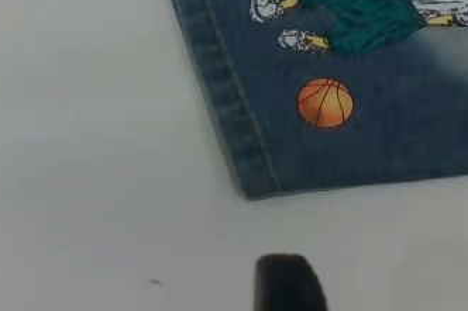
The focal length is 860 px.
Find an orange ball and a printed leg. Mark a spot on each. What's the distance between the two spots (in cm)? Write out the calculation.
Orange ball: at (326, 102), depth ≈ 39.4 cm
Printed leg: at (300, 40), depth ≈ 41.2 cm
Difference across the image ≈ 3.1 cm
Depth difference = 41.2 − 39.4 = 1.8 cm
Total distance = √(difference across the image² + depth difference²) = √(3.1² + 1.8²) = 3.6 cm
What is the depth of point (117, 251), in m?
0.370
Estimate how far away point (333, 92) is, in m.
0.397
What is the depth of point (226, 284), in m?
0.357
